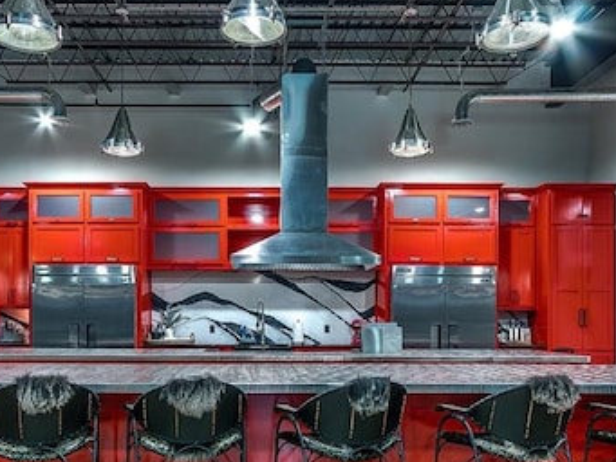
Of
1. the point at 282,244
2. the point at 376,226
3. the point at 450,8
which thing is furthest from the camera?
the point at 376,226

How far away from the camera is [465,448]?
3179mm

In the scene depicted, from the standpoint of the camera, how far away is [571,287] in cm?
718

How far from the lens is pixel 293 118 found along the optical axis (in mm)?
5048

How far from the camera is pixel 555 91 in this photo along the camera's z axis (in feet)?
20.5

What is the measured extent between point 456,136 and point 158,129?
3.56 meters

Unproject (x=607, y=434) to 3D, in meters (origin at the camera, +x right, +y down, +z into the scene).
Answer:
(1.38, 0.94, 2.95)

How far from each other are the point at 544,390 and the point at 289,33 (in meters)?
5.20

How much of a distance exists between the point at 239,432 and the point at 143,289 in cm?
458

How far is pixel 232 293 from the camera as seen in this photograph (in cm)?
774

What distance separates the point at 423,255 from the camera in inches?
284

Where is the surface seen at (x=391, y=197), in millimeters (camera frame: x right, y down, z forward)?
(913, -350, 7266)

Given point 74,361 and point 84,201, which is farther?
point 84,201

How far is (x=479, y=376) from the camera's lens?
10.8ft

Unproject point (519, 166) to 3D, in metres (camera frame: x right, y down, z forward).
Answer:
(2.51, -0.74, 7.90)

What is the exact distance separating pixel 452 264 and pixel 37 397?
5.36 meters

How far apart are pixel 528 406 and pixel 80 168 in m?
6.41

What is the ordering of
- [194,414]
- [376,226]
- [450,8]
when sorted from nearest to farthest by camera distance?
[194,414] → [450,8] → [376,226]

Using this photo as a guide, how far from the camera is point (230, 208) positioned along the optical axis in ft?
24.9

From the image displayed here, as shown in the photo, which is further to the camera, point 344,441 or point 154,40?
point 154,40

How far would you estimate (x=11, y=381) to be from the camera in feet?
9.53

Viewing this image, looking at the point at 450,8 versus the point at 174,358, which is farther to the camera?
the point at 450,8

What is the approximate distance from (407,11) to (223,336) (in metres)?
4.06
